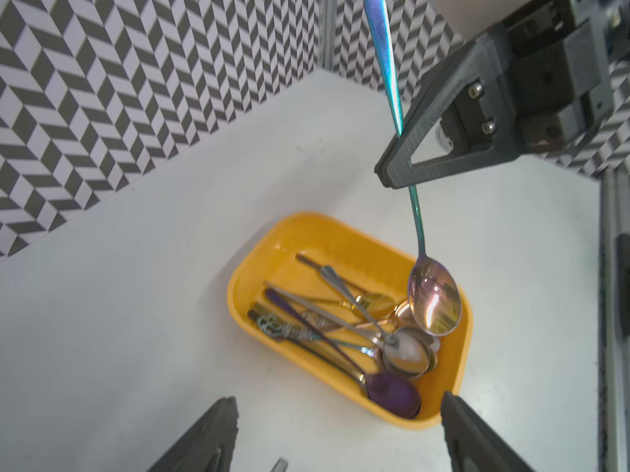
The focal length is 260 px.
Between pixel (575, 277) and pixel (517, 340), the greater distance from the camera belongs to pixel (575, 277).
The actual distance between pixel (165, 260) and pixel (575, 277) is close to 0.60 m.
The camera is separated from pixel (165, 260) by 0.38 m.
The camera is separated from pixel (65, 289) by 0.35 m.
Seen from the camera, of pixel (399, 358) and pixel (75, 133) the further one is pixel (75, 133).
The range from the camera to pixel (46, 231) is 0.40 m.
